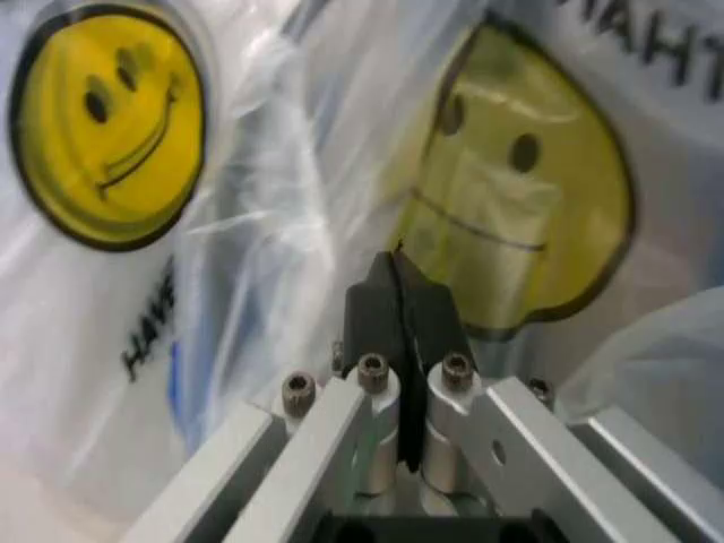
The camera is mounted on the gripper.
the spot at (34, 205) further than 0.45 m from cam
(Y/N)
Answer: N
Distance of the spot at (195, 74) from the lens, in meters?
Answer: It's about 0.313 m away.
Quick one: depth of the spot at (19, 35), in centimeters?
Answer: I'd say 20.4 cm.
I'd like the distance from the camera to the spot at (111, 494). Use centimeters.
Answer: Approximately 22.2 cm.
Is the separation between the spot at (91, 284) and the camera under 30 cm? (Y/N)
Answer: Y
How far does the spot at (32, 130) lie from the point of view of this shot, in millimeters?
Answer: I'd estimate 204 mm.
